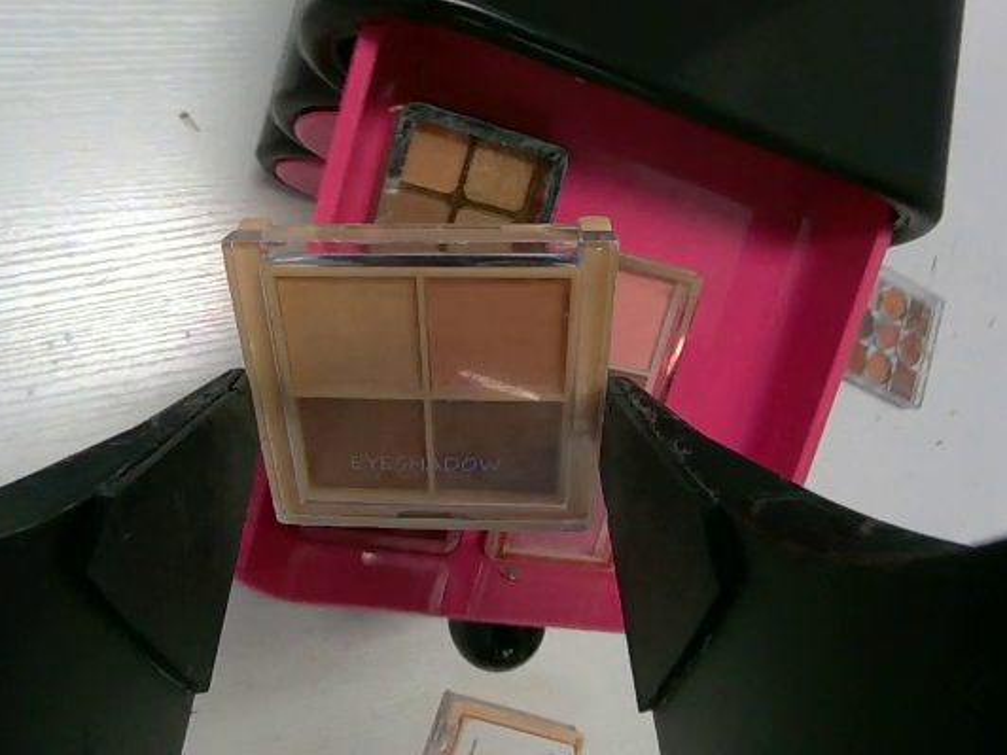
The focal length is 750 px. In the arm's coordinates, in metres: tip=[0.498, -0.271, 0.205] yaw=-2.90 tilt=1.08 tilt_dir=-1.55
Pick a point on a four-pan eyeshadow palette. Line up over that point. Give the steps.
Four-pan eyeshadow palette: at (423, 396)
Where the gripper would land: (428, 391)
Error right in the picture ~ -0.007 m
Error up in the picture ~ -0.001 m
Picture right, in the arm's axes = (cos(yaw), sin(yaw)) = (cos(-2.90), sin(-2.90)) = (-0.971, -0.239)
Picture up, in the arm's axes = (-sin(yaw), cos(yaw)) = (0.239, -0.971)
Move = error right * picture right + error up * picture up = -0.007 * (-0.971, -0.239) + (-0.001) * (0.239, -0.971) = (0.007, 0.003) m
Goal = tip + move = (0.498, -0.271) + (0.007, 0.003) = (0.505, -0.268) m
Distance to move = sqrt(0.007**2 + 0.003**2) = 0.008 m
Lined up already (within 0.02 m)? 0.008 < 0.02, so yes
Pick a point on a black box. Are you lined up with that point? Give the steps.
Black box: at (659, 0)
Where the gripper would land: (428, 391)
Error right in the picture ~ 0.055 m
Error up in the picture ~ 0.094 m
Picture right, in the arm's axes = (cos(yaw), sin(yaw)) = (cos(-2.90), sin(-2.90)) = (-0.971, -0.239)
Picture up, in the arm's axes = (-sin(yaw), cos(yaw)) = (0.239, -0.971)
Move = error right * picture right + error up * picture up = 0.055 * (-0.971, -0.239) + 0.094 * (0.239, -0.971) = (-0.031, -0.104) m
Goal = tip + move = (0.498, -0.271) + (-0.031, -0.104) = (0.467, -0.375) m
Distance to move = sqrt((-0.031)**2 + (-0.104)**2) = 0.109 m
Lined up (within 0.02 m)? 0.109 >= 0.02, so no
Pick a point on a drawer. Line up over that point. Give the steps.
Drawer: at (754, 282)
Where the gripper would land: (428, 391)
Error right in the picture ~ 0.132 m
Error up in the picture ~ 0.039 m
Picture right, in the arm's axes = (cos(yaw), sin(yaw)) = (cos(-2.90), sin(-2.90)) = (-0.971, -0.239)
Picture up, in the arm's axes = (-sin(yaw), cos(yaw)) = (0.239, -0.971)
Move = error right * picture right + error up * picture up = 0.132 * (-0.971, -0.239) + 0.039 * (0.239, -0.971) = (-0.119, -0.069) m
Goal = tip + move = (0.498, -0.271) + (-0.119, -0.069) = (0.379, -0.340) m
Distance to move = sqrt((-0.119)**2 + (-0.069)**2) = 0.138 m
Lined up already (within 0.02 m)? 0.138 >= 0.02, so no
